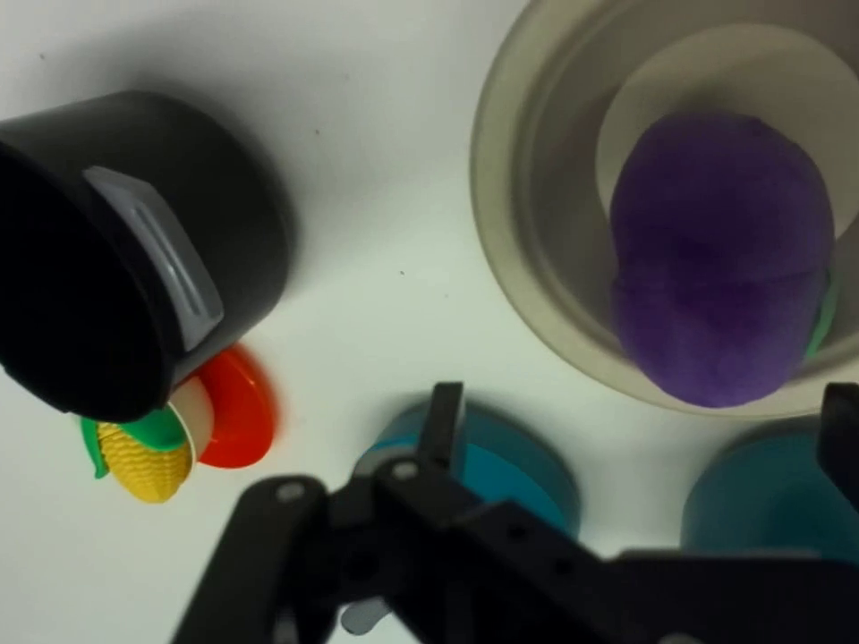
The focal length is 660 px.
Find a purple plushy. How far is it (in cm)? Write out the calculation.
Location: (718, 211)
Edge pixels: (719, 113), (726, 406)
Size in the image = √((726 − 719)² + (406 − 113)²) = 293 px
True size ≈ 8.0 cm
Depth = focal length × true size / size in the image = 660 × 8.0 / 293 = 18.0 cm
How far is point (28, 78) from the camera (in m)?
0.29
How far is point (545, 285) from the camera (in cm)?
21.7
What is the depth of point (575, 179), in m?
0.22
